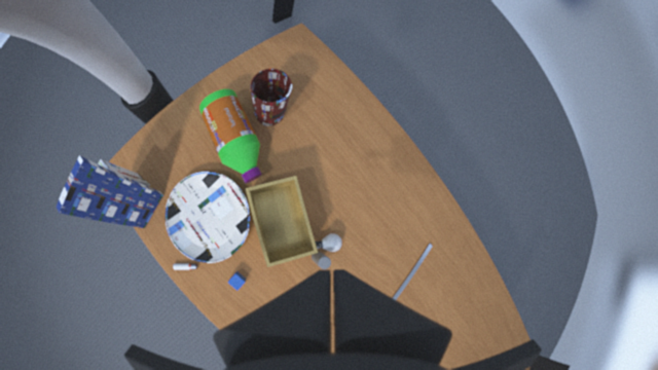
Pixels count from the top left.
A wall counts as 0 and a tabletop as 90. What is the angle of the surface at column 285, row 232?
approx. 90°

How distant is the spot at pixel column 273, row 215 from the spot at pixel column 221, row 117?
approx. 181 mm

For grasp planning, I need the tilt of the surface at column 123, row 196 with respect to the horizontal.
approx. 79°

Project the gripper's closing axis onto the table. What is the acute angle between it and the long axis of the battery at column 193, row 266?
approx. 4°

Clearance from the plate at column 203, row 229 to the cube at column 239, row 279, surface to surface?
approx. 28 mm

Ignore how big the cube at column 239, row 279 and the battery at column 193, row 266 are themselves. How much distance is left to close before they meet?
approx. 59 mm

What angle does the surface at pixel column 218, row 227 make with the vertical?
approx. 90°

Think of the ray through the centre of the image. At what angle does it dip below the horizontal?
approx. 74°

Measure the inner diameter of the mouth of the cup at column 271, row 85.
approx. 58 mm

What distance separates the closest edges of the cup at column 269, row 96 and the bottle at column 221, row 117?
approx. 16 mm

